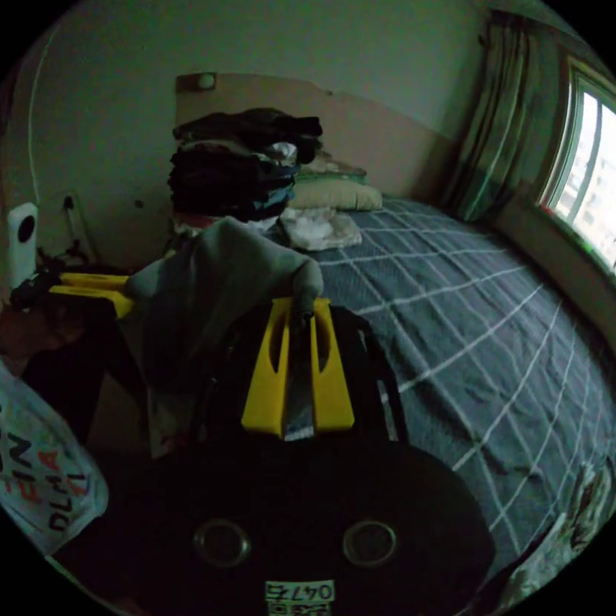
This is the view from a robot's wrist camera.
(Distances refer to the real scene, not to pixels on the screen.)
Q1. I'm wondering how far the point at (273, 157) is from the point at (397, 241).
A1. roughly 66.3 centimeters

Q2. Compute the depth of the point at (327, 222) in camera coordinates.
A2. roughly 84.8 centimeters

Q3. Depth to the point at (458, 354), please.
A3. roughly 51.4 centimeters

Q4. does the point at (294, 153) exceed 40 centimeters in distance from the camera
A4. yes

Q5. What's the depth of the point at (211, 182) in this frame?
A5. roughly 57.7 centimeters

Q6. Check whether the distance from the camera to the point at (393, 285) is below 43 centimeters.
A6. no

